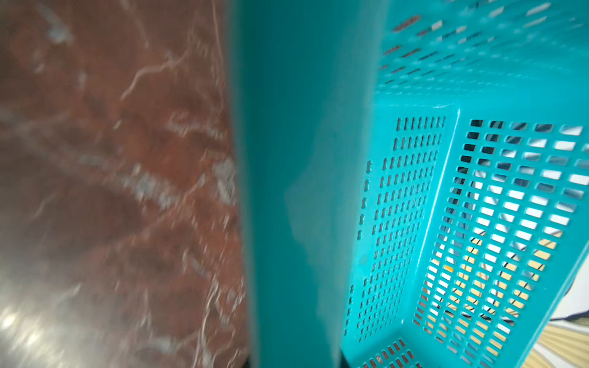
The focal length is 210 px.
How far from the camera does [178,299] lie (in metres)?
0.14

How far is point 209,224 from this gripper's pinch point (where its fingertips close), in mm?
84

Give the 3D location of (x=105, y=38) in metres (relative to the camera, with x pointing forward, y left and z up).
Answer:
(0.103, 0.094, 0.067)

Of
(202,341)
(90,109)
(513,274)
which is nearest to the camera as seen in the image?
(90,109)

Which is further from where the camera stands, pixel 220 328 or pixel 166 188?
pixel 220 328

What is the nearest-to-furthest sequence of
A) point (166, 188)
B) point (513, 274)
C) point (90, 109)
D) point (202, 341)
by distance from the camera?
point (90, 109)
point (166, 188)
point (202, 341)
point (513, 274)

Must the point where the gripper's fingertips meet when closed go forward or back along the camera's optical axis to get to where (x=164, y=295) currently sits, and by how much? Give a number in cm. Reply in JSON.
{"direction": "forward", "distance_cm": 4.4}

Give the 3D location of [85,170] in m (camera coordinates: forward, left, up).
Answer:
(0.107, 0.108, 0.006)

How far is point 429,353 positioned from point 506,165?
20.1 centimetres

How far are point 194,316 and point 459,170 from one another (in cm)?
27.3

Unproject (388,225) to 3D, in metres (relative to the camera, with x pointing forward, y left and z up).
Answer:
(0.202, -0.093, -0.040)

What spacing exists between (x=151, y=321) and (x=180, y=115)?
0.13m

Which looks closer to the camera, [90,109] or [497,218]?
[90,109]

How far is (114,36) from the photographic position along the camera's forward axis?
0.342 feet

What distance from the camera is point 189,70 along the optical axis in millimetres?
125

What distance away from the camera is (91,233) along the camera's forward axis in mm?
113

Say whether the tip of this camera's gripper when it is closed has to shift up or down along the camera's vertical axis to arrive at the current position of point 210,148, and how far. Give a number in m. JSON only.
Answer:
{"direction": "up", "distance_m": 0.072}

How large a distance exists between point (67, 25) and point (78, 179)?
0.07 meters

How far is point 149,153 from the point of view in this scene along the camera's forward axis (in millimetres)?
121

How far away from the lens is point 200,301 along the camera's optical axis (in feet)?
0.51

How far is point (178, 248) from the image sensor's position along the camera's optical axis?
0.14 metres

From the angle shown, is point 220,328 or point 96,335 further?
point 220,328

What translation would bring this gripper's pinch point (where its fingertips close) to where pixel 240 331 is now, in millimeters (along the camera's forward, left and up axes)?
(85, 47, -72)

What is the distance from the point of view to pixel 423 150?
0.20 meters

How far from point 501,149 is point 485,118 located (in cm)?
2.9

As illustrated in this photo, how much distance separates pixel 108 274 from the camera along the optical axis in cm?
12.0

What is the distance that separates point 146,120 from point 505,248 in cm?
30.0
